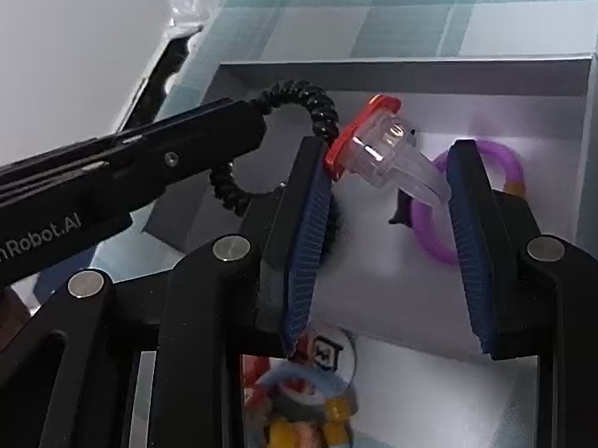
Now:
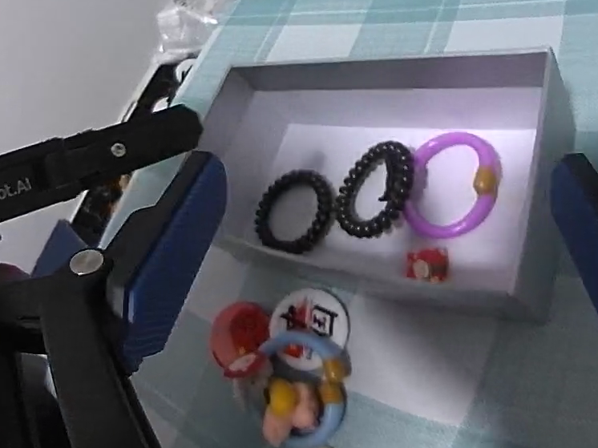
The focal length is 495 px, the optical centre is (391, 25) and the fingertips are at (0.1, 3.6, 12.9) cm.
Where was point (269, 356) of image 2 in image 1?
[268, 390]
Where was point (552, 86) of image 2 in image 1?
[596, 94]
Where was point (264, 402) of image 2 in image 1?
[264, 440]
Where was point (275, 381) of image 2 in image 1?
[275, 417]
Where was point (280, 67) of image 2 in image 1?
[275, 66]
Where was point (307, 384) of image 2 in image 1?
[309, 423]
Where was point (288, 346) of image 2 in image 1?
[290, 379]
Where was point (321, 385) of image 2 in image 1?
[324, 423]
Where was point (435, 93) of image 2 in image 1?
[464, 99]
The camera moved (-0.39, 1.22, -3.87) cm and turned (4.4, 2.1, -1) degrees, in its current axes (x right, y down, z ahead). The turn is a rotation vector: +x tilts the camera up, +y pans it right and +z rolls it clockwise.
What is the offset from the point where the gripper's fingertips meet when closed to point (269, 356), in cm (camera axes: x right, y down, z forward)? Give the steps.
In image 1: (268, 390)
Lens distortion: too large to triangulate
Estimated depth ≈ 19.3 cm
Right of the camera ≈ -5.9 cm
Down from the camera ≈ 15.8 cm
From the fingertips = (right, down, depth) - fingertips = (-5.9, 15.8, 19.3) - (0.1, 3.6, 12.9) = (-6.0, 12.2, 6.4) cm
Would the fingertips close on that exact spot? no
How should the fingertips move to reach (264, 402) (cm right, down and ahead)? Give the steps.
In image 1: (264, 440)
Lens distortion: too large to triangulate
Estimated depth ≈ 16.9 cm
Right of the camera ≈ -5.7 cm
Down from the camera ≈ 16.9 cm
From the fingertips = (right, down, depth) - fingertips = (-5.7, 16.9, 16.9) - (0.1, 3.6, 12.9) = (-5.8, 13.3, 4.0) cm
Would the fingertips close on that exact spot? no
